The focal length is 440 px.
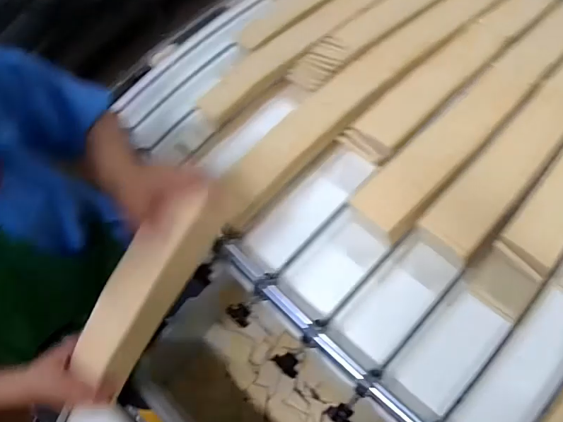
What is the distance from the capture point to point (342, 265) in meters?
0.581

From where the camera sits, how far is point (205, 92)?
0.816 meters

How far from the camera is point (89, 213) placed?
2.163ft

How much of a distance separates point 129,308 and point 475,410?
1.451 feet

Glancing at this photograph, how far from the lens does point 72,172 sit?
62.1cm

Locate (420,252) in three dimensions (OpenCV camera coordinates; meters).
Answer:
(0.184, 0.054, 0.554)

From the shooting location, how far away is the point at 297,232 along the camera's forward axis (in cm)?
63.1

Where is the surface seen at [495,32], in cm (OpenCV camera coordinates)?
(34.7, -32.7, 64.6)

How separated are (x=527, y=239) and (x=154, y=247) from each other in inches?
18.17

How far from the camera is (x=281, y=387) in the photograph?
961 millimetres

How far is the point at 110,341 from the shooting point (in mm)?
525

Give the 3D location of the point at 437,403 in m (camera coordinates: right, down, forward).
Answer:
(0.182, 0.231, 0.459)

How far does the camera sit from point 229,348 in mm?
1026

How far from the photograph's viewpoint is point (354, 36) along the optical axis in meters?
0.750
